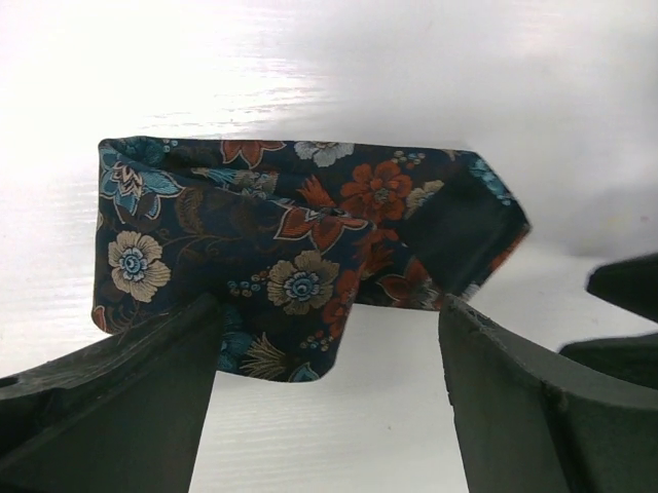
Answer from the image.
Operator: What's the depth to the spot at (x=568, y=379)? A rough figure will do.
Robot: The spot at (x=568, y=379) sits about 3 in away.
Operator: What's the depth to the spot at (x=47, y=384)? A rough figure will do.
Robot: The spot at (x=47, y=384) sits about 3 in away.
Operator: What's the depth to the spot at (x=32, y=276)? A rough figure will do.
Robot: The spot at (x=32, y=276) sits about 8 in away.
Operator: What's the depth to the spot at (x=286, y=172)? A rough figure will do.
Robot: The spot at (x=286, y=172) sits about 8 in away.
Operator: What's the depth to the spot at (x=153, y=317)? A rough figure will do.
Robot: The spot at (x=153, y=317) sits about 5 in away.
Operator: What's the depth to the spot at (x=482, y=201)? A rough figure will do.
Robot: The spot at (x=482, y=201) sits about 8 in away.
